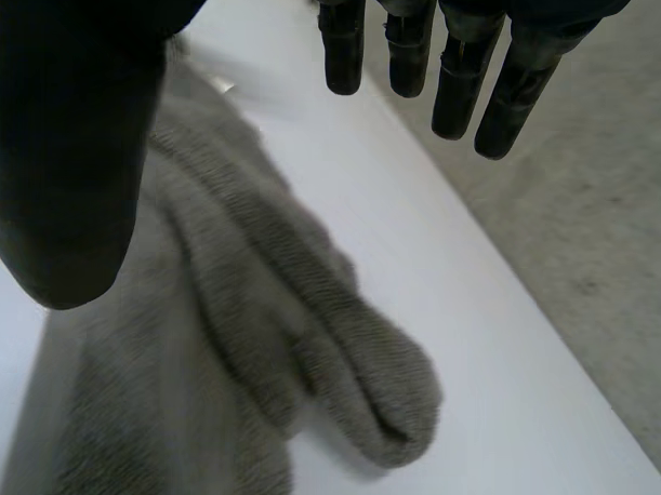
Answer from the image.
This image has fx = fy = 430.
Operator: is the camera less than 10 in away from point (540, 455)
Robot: No
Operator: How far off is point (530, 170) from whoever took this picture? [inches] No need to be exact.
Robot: Roughly 25 in
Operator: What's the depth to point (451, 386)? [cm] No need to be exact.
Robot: Roughly 42 cm
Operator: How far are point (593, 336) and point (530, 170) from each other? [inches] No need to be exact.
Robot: Roughly 10 in
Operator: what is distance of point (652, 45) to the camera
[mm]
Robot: Roughly 537 mm
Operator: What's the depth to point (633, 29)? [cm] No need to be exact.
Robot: Roughly 55 cm
